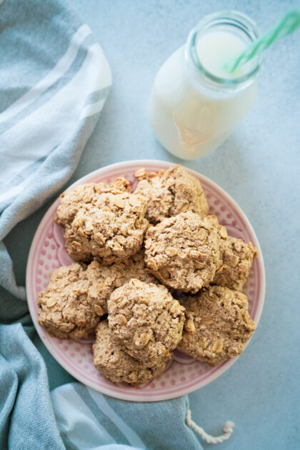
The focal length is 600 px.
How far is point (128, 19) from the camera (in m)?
0.526
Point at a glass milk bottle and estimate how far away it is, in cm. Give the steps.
Location: (204, 87)
Edge pixels: (173, 153), (240, 13)
Size in the image = √((240 − 173)² + (153 − 13)²) = 155 px
Physical size ≈ 11.1 cm
Depth = focal length × physical size ÷ size in the image = 600 × 11.1 ÷ 155 = 43.0 cm
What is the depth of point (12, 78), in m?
0.502
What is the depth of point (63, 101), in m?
0.501
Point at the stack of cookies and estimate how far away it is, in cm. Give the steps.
Location: (148, 277)
Edge pixels: (61, 196), (232, 356)
Size in the image = √((232 − 61)² + (356 − 196)²) = 234 px
Physical size ≈ 17.8 cm
Depth = focal length × physical size ÷ size in the image = 600 × 17.8 ÷ 234 = 45.6 cm
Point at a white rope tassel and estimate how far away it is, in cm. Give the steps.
Location: (208, 436)
Edge pixels: (186, 422), (230, 436)
Size in the image = √((230 − 186)² + (436 − 422)²) = 46 px
Physical size ≈ 4.0 cm
Depth = focal length × physical size ÷ size in the image = 600 × 4.0 ÷ 46 = 52.2 cm
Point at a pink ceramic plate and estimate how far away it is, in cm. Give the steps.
Location: (80, 353)
Edge pixels: (69, 372), (226, 194)
Size in the image = √((226 − 69)² + (372 − 194)²) = 237 px
Physical size ≈ 19.0 cm
Depth = focal length × physical size ÷ size in the image = 600 × 19.0 ÷ 237 = 48.1 cm
